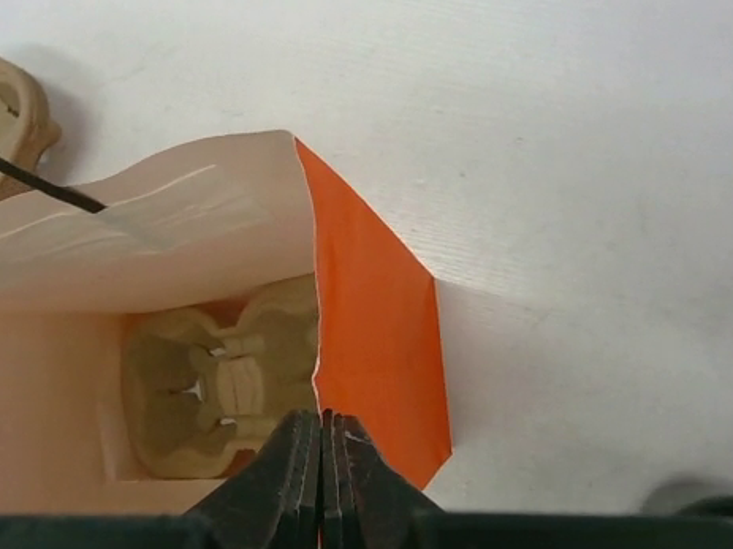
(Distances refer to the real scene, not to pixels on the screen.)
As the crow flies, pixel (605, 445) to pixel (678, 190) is 156 mm.
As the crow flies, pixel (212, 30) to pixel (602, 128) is 273 mm.
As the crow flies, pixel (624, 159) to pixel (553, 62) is 74 mm.
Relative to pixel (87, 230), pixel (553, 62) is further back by 220 mm.
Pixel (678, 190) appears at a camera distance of 380 mm.
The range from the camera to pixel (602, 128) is 391 mm.
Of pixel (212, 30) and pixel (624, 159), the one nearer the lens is pixel (624, 159).
